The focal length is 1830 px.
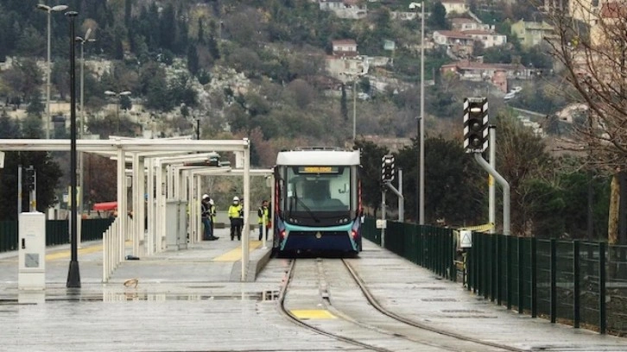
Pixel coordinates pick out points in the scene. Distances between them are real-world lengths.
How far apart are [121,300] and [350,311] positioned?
470 centimetres

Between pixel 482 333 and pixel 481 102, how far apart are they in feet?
29.7

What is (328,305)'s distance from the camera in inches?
1210

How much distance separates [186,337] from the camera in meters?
24.1

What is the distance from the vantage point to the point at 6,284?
37.6m

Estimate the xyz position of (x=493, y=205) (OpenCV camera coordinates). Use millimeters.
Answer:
(3733, 618, 37969)

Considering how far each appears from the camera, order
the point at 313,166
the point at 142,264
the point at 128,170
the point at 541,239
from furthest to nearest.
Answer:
the point at 128,170 → the point at 313,166 → the point at 142,264 → the point at 541,239

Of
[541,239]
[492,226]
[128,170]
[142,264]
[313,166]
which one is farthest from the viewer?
[128,170]

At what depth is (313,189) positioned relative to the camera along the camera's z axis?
53.1m

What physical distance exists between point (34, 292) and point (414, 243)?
1835 cm

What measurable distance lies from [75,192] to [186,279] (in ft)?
9.76

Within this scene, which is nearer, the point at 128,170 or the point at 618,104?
the point at 618,104

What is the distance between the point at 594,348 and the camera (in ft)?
74.1

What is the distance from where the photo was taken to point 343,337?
936 inches

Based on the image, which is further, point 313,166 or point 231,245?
point 231,245

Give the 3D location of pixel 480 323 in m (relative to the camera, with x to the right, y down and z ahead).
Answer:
(2.49, 2.19, 27.30)

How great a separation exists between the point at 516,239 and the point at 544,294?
7.08 feet

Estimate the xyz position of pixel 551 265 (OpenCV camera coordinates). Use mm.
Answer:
(3558, 1337, 27391)

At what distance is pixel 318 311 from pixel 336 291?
245 inches

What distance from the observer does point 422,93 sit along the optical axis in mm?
75562

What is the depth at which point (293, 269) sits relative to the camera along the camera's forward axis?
4534cm

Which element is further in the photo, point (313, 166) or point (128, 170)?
point (128, 170)

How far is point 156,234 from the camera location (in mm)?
54094
